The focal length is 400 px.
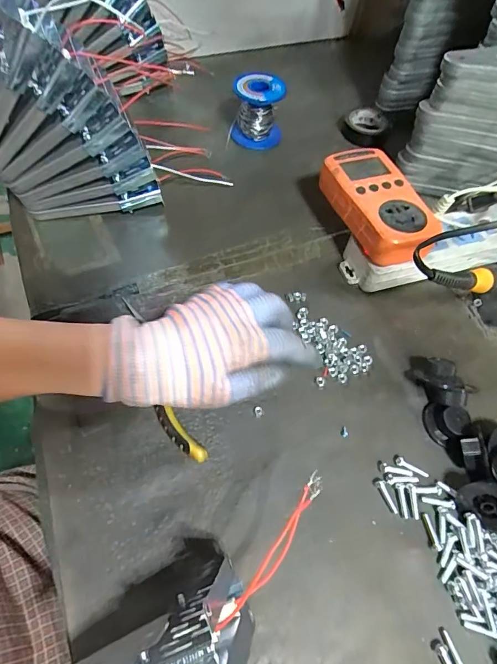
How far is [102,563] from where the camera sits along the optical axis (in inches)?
10.25

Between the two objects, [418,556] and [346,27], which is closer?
[418,556]

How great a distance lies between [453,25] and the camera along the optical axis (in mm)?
465

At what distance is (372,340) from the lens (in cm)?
36.3

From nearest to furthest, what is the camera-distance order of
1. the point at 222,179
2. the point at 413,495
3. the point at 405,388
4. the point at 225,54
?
the point at 413,495 → the point at 405,388 → the point at 222,179 → the point at 225,54

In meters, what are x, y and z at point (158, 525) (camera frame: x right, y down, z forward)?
(-0.062, 0.132, 0.273)

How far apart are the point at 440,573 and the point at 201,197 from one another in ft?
1.33

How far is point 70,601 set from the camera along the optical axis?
0.25 metres

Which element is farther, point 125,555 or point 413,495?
point 413,495

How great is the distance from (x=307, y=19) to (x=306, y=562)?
0.76 m

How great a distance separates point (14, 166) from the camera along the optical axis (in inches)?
14.55

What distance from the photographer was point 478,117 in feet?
1.32

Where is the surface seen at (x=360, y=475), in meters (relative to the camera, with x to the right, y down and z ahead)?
(0.084, 0.108, 0.301)

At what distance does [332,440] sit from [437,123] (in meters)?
0.34

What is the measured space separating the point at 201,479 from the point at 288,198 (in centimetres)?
32.2

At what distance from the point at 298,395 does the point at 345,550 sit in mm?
115

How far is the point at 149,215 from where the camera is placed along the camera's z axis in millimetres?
431

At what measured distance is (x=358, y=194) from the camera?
14.52 inches

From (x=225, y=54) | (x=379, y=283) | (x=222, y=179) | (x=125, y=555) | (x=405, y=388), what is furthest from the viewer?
(x=225, y=54)

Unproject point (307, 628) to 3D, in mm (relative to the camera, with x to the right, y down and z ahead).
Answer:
(37, 184, 248)

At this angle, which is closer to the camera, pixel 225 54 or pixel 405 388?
pixel 405 388

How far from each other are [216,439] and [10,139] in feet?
1.03

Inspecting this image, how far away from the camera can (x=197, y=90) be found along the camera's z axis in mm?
574
